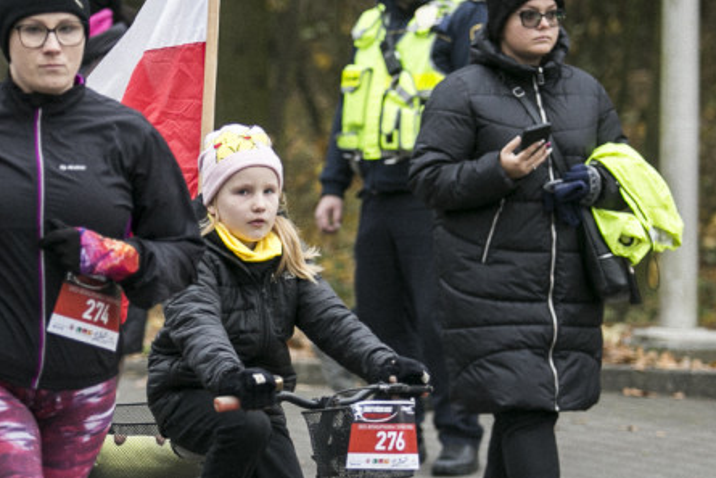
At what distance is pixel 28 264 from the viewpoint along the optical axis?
9.94 m

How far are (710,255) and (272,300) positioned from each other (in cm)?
2394

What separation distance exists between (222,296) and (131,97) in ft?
12.4

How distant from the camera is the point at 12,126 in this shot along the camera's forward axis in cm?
1004

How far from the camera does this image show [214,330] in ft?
35.8

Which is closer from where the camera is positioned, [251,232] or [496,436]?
[251,232]

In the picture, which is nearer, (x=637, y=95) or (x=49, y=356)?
(x=49, y=356)

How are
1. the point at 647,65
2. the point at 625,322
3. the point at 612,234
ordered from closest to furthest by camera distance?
the point at 612,234 < the point at 625,322 < the point at 647,65

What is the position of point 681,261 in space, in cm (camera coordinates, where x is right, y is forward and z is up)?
(185, 2420, -13)

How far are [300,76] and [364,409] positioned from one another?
4048 centimetres

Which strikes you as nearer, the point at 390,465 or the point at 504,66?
the point at 390,465

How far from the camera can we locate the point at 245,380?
10126 millimetres

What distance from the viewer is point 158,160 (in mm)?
10392

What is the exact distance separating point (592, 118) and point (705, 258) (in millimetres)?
19685

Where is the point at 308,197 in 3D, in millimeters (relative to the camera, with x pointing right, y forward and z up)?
(-542, 45792, 455)

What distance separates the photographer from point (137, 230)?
10.5 m

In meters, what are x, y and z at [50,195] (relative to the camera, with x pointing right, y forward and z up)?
(-0.73, 9.95, 0.10)

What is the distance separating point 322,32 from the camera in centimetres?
4979

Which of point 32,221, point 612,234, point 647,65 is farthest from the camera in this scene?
point 647,65

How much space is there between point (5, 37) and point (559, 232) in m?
5.30

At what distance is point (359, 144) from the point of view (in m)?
18.8

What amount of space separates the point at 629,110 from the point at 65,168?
41.2 meters

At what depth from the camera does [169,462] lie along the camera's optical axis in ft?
38.7
